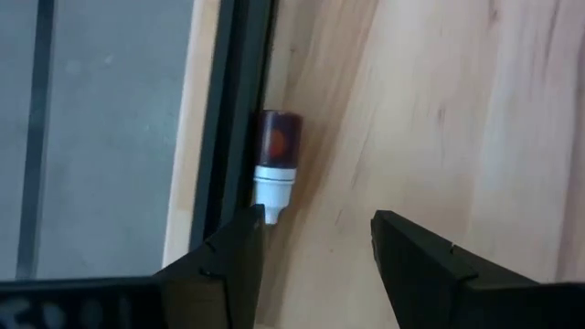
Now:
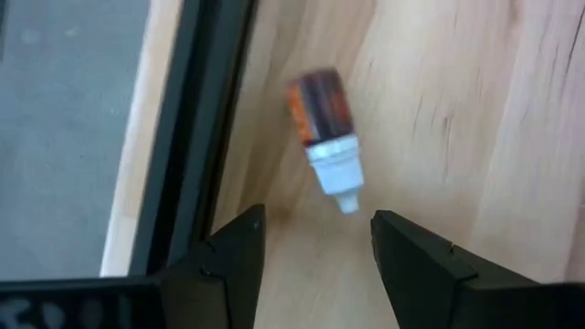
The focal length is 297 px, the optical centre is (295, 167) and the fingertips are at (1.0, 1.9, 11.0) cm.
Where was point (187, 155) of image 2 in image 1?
[227, 158]
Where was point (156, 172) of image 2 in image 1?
[205, 172]
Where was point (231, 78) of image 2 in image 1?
[257, 94]
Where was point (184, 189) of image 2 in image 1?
[226, 186]
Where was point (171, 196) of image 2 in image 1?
[217, 190]
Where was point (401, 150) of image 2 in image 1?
[402, 141]
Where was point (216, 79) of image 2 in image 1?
[245, 96]
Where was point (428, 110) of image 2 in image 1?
[423, 104]
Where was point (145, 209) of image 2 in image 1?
[197, 203]
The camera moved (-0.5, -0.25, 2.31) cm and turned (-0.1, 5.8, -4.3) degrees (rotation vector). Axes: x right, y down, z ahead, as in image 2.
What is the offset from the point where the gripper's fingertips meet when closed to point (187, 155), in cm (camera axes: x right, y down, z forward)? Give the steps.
Match in image 1: (227, 158)
Lens distortion: small
With the camera's turn undone = (227, 158) rotated by (0.1, -5.8, 4.3) degrees = (195, 151)
Parallax in x = 195 - 187 = 8 px, too small to triangulate
Estimated depth: about 9.9 cm
Right of the camera = (x - centre x) * depth / focal length = (187 - 295) * 9.9 / 297 = -3.6 cm
Down from the camera = (y - centre y) * depth / focal length = (155 - 167) * 9.9 / 297 = -0.4 cm
Offset = (right, down, depth) - fingertips = (-3.6, -0.4, 9.9) - (1.0, 1.9, 11.0) = (-4.6, -2.3, -1.1) cm
Between the fingers? no
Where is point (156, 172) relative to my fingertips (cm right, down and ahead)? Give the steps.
Match in image 1: (205, 172)
Lens distortion: small
With the camera's turn undone = (205, 172) rotated by (0.1, -5.8, 4.3) degrees = (171, 163)
Parallax in x = 171 - 156 = 15 px
Pixels from centre = 171 - 295 = -124 px
Depth = (focal length * move right - pixels from centre * move ahead) / parallax = (297 * (-0.5) - (-124) * 2.31) / 15 = (-148.5 - (-286.44)) / 15 = 137.94 / 15 = 9.2 cm
Right of the camera = (x - centre x) * depth / focal length = (156 - 295) * 9.2 / 297 = -4.3 cm
Down from the camera = (y - centre y) * depth / focal length = (172 - 167) * 9.2 / 297 = 0.2 cm
Offset = (right, down, depth) - fingertips = (-4.3, 0.2, 9.2) - (1.0, 1.9, 11.0) = (-5.3, -1.7, -1.8) cm
Between the fingers? no
